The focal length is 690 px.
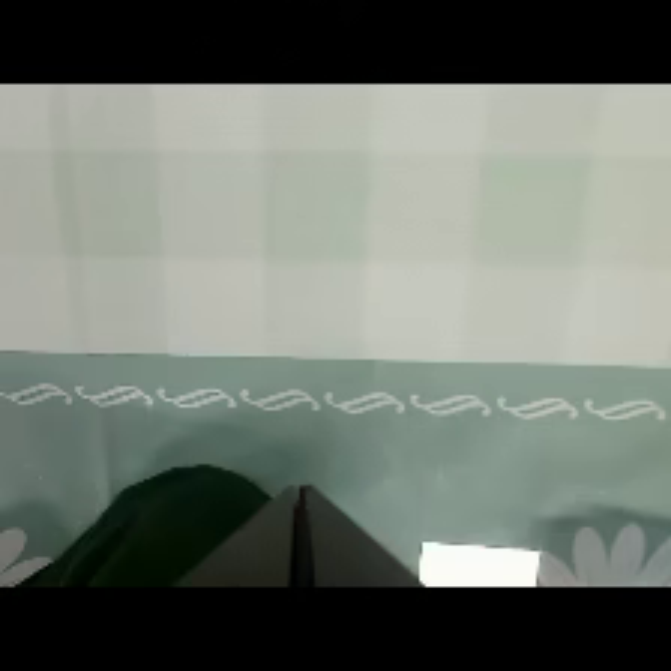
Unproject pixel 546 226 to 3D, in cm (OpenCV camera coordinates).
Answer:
(10.3, -5.9, 27.7)

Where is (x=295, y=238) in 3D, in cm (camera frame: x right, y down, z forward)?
(0.2, -5.5, 28.1)

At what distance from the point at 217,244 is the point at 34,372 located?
0.102 meters

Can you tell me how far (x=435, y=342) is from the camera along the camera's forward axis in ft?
0.973

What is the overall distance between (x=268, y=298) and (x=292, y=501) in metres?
0.130

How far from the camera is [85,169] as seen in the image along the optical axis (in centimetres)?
27.3

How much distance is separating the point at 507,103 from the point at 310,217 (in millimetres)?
86

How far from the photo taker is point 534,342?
0.968 feet

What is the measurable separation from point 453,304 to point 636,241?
2.97 inches

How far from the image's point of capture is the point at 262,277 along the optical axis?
0.288m

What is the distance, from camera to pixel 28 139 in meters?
0.269

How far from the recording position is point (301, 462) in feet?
1.047

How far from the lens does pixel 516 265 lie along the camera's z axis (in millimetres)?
283

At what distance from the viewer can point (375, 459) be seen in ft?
1.042

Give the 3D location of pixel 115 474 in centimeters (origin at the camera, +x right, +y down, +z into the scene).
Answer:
(-8.3, 4.8, 32.5)

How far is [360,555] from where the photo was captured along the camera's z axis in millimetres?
144

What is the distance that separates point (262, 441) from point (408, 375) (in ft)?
0.240

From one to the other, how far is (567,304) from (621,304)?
0.022m
